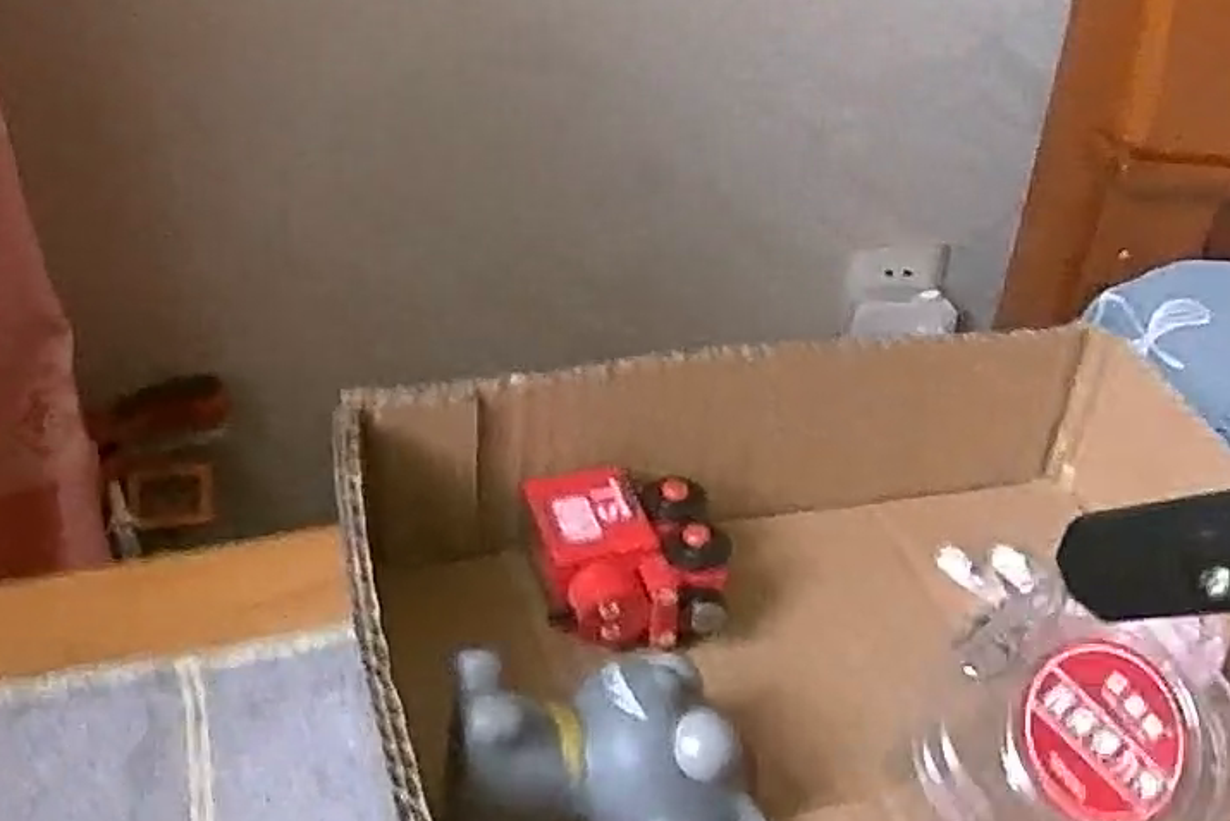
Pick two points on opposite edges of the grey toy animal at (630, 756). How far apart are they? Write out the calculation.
Actual span ~ 6.3 cm
Edges: (452, 762), (742, 753)
Apparent span = sqrt((742 - 452)**2 + (762 - 753)**2) = 290 px
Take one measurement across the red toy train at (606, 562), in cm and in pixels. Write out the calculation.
Actual span ~ 5.2 cm
Edges: (538, 574), (728, 542)
Apparent span = sqrt((728 - 538)**2 + (574 - 542)**2) = 193 px
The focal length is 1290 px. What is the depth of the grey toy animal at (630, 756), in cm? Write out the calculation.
Depth = focal length * actual span / apparent span = 1290 * 6.3 / 290 = 28.0 cm
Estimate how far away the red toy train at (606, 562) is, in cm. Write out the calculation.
Depth = focal length * actual span / apparent span = 1290 * 5.2 / 193 = 34.8 cm
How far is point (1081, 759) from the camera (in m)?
0.272
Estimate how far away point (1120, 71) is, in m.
0.710
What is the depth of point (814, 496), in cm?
40.2
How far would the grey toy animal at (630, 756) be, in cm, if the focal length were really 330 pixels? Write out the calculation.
Depth = focal length * actual span / apparent span = 330 * 6.3 / 290 = 7.2 cm
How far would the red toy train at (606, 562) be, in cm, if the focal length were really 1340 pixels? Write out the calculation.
Depth = focal length * actual span / apparent span = 1340 * 5.2 / 193 = 36.1 cm
